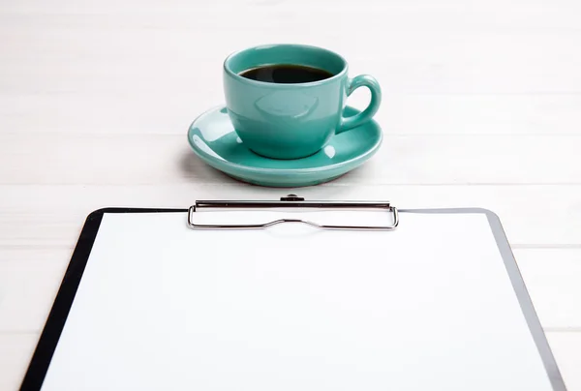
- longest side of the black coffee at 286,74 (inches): 2.6
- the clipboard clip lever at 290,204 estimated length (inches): 5.3
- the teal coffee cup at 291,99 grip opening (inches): 3.1
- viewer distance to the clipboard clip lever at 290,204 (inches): 25.3
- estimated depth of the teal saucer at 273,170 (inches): 26.1
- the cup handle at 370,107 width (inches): 1.0
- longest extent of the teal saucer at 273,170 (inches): 5.0
